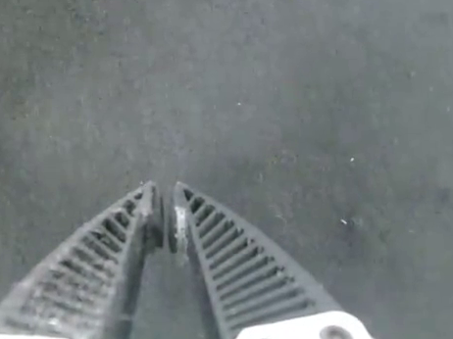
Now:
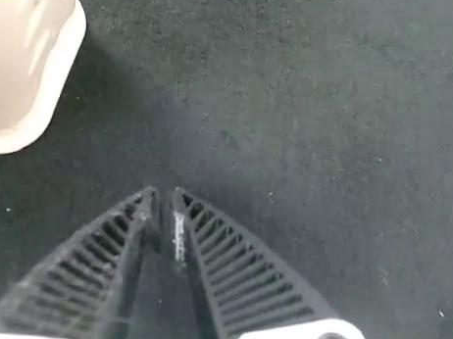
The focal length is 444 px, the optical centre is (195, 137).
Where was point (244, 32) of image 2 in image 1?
[70, 40]
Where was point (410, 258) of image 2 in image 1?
[299, 190]
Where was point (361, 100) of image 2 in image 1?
[209, 59]
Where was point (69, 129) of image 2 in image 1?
out of view
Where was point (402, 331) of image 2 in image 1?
[310, 261]
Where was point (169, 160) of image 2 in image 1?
[30, 194]
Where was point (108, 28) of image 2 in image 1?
out of view
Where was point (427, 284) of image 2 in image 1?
[322, 208]
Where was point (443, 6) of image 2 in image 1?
out of view
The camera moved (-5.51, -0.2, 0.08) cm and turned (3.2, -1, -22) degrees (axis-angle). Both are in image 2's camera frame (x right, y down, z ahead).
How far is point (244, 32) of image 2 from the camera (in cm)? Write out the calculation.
In image 1: (70, 40)
Lens distortion: small
Without the rotation = (70, 40) rotated by (-3.2, 1, 22) degrees = (120, 28)
Parallax in x = 120 - 244 = -124 px
Pixels from centre = 120 - 195 = -75 px
Depth = (focal length * move right - pixels from centre * move ahead) / parallax = (444 * (-5.51) - (-75) * 0.08) / (-124) = (-2446.44 - (-6)) / (-124) = -2440.44 / (-124) = 19.7 cm
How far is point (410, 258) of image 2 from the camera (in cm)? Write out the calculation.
In image 1: (299, 190)
Lens distortion: small
Without the rotation = (299, 190) rotated by (-3.2, 1, 22) degrees = (276, 252)
Parallax in x = 276 - 410 = -134 px
Pixels from centre = 276 - 195 = 81 px
Depth = (focal length * move right - pixels from centre * move ahead) / parallax = (444 * (-5.51) - 81 * 0.08) / (-134) = (-2446.44 - 6.48) / (-134) = -2452.92 / (-134) = 18.3 cm
